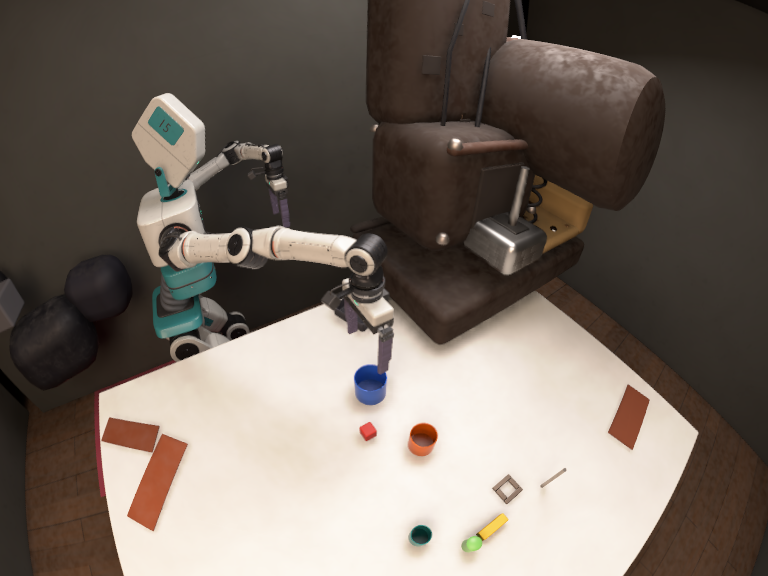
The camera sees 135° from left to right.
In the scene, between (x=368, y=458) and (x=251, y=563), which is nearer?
(x=251, y=563)

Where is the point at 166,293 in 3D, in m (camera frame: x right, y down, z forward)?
(-0.805, 0.020, 1.026)

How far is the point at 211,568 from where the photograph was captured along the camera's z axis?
482mm

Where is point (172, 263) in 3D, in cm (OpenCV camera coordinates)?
(-59.3, -6.9, 78.4)

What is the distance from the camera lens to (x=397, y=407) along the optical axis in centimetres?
87.1

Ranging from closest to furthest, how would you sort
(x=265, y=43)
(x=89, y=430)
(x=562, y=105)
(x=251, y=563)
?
(x=251, y=563)
(x=562, y=105)
(x=265, y=43)
(x=89, y=430)

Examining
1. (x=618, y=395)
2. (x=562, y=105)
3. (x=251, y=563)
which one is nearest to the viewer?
(x=251, y=563)

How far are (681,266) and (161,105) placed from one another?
282.5 cm

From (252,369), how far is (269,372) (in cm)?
5.9

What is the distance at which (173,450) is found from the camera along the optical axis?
697 millimetres

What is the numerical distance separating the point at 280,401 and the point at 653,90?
140.3cm

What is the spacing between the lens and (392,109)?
0.913 m

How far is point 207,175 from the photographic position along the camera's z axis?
1.142 metres

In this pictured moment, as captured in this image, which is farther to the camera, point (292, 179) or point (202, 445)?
point (292, 179)

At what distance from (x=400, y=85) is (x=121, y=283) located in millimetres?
1426

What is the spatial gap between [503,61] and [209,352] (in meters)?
1.384

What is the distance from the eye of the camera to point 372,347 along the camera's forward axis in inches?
40.76

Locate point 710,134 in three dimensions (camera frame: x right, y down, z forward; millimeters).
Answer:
(1951, -917, 1090)

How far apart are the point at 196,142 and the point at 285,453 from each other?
35.70 inches

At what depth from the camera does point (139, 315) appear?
150.1cm

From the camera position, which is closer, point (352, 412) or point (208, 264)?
point (352, 412)

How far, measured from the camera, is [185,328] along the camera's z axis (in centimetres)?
104.9

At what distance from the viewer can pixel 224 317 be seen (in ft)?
4.658
